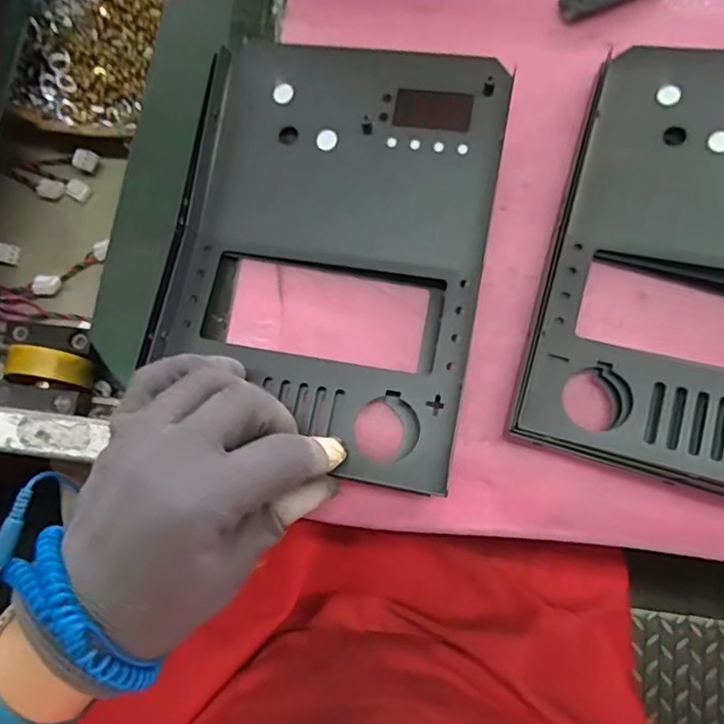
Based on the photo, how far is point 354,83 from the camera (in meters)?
0.305

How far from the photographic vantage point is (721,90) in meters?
0.295

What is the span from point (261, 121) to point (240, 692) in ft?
1.231

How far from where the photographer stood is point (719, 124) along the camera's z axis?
29.3 cm

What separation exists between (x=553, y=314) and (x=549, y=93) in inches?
5.06

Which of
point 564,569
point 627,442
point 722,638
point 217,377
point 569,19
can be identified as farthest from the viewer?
point 722,638

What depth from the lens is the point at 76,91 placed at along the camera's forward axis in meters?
0.409

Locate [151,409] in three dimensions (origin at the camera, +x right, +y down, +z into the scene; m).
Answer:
(-0.084, 0.019, 0.236)

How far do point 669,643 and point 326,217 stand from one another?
97.8 centimetres

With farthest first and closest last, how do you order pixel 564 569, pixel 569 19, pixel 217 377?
1. pixel 564 569
2. pixel 569 19
3. pixel 217 377

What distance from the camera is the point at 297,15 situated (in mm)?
335

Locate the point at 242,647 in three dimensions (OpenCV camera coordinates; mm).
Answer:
(-92, 219, 452)

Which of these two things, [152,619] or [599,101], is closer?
[152,619]

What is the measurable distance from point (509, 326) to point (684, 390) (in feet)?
0.276

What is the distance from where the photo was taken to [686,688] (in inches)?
36.72

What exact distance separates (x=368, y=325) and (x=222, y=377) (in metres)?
0.090

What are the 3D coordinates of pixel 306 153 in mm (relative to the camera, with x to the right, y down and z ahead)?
(-29, -109, 307)

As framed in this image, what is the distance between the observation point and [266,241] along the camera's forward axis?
311mm

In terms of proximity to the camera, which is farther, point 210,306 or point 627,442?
point 210,306

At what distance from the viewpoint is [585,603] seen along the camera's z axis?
434mm

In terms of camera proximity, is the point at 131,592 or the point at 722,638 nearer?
the point at 131,592

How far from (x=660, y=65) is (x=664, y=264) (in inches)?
4.14

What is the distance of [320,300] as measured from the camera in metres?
0.307
